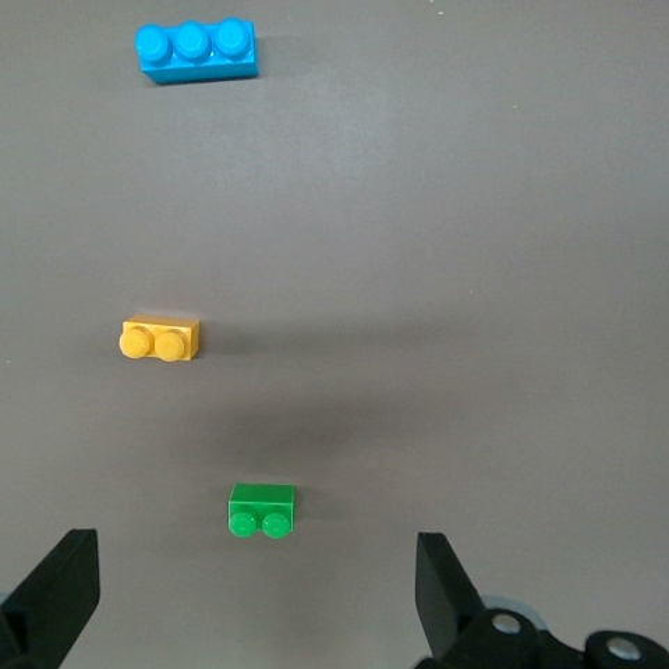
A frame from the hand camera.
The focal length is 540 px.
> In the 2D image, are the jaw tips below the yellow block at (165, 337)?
Yes.
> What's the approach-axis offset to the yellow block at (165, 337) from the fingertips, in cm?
31.7 cm.
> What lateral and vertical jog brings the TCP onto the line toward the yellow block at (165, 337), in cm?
10.4 cm to the left; 3.7 cm up.
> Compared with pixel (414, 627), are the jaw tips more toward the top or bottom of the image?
Top.
